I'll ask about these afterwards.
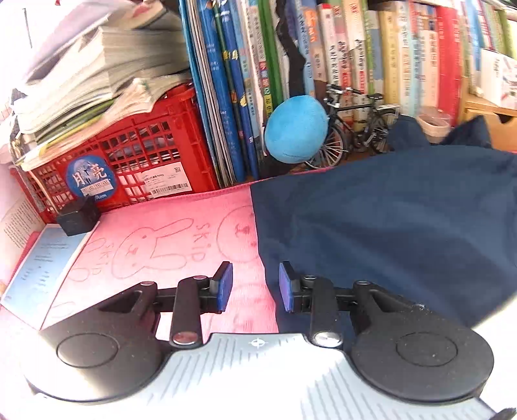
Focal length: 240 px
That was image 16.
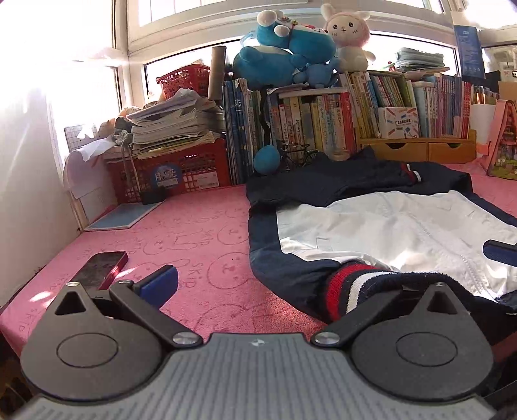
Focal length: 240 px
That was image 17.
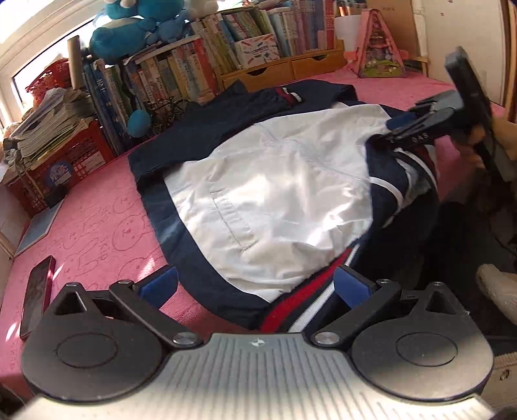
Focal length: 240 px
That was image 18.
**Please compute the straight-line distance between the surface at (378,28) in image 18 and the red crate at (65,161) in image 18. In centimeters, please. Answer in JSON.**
{"answer_cm": 101.2}

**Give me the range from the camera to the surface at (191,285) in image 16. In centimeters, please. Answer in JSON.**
{"answer_cm": 9.6}

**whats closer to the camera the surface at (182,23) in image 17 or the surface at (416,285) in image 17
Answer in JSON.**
{"answer": "surface at (416,285) in image 17"}

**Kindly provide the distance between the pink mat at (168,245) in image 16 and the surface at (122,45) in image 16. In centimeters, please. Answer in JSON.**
{"answer_cm": 20.9}

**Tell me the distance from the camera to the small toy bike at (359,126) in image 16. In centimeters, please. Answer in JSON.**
{"answer_cm": 29.0}

